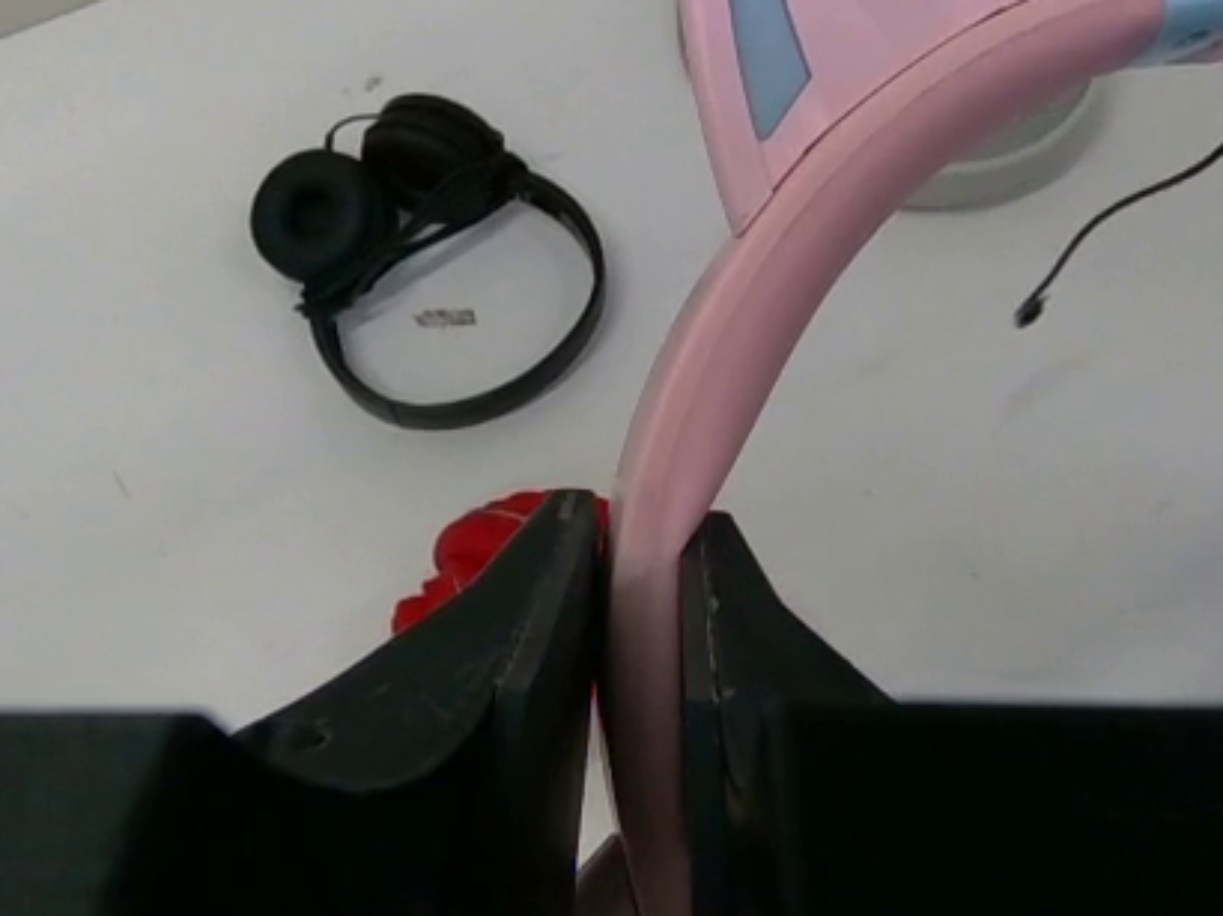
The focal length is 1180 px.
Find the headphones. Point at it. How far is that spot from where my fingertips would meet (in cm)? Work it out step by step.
Where the fingertips would meet: pixel (638, 524), depth ≈ 14.9 cm
Headphones: pixel (338, 219), depth ≈ 57.3 cm
Ahead = object depth − fingertip depth = 57.3 − 14.9 = 42.4 cm
Right of the fingertips ≈ -16.4 cm
Down from the fingertips ≈ -10.2 cm
Straight-line distance = √(ahead² + right² + down²) = √(42.4² + (-16.4)² + (-10.2)²) = 46.6 cm
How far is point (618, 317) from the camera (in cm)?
60.3
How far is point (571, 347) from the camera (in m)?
0.574
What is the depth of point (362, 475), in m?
0.562
